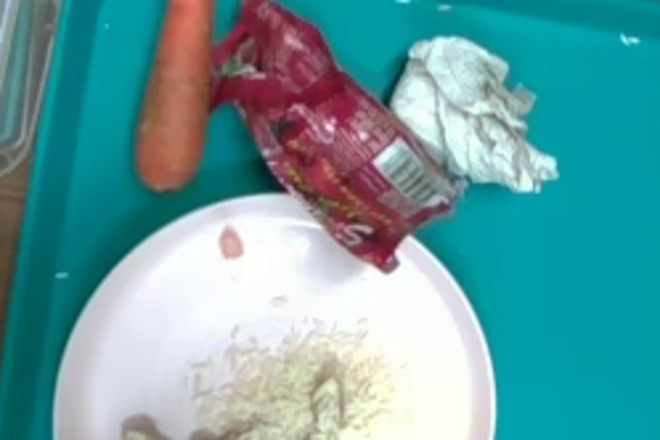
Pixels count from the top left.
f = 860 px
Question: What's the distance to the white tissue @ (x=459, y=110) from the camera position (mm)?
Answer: 364 mm

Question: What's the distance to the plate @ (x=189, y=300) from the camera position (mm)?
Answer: 375 mm

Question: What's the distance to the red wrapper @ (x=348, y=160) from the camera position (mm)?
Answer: 372 mm

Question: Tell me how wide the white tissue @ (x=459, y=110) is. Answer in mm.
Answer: 42 mm

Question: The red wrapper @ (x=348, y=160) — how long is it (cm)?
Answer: 11.5 cm

